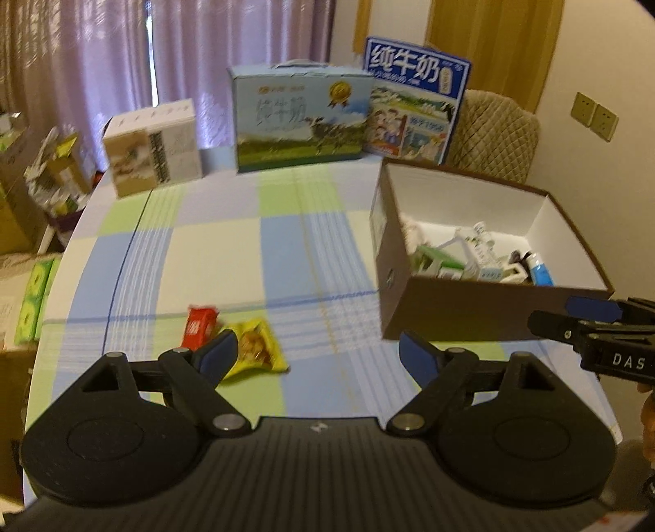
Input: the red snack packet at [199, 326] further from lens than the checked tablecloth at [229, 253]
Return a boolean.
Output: false
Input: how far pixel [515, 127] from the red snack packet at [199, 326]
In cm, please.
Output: 97.9 cm
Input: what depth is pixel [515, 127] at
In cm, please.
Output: 73.8 cm
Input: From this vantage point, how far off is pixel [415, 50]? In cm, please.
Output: 49.8 cm
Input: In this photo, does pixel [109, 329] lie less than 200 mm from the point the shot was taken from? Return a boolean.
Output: false
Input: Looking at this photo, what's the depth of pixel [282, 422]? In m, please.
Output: 0.060 m
